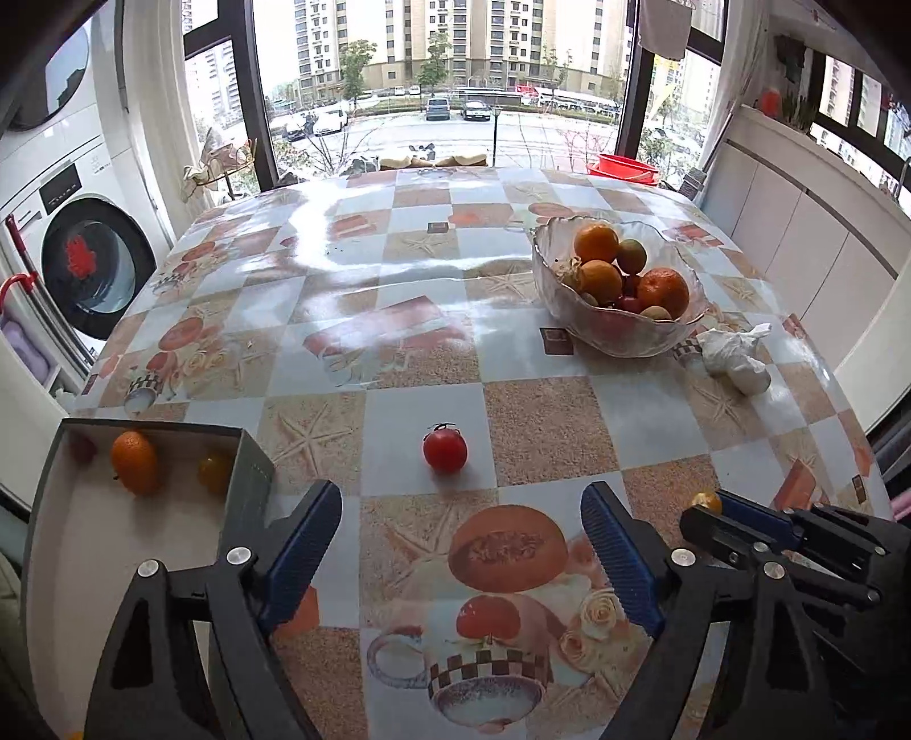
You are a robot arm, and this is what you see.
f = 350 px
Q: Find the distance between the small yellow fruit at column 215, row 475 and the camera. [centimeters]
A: Roughly 14.1 cm.
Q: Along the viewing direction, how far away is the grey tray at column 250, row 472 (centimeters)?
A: The depth is 13.8 cm.
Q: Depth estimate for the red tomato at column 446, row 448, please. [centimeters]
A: Roughly 15.6 cm from the viewpoint.
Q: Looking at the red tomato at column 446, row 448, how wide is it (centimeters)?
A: The red tomato at column 446, row 448: about 2.0 cm.
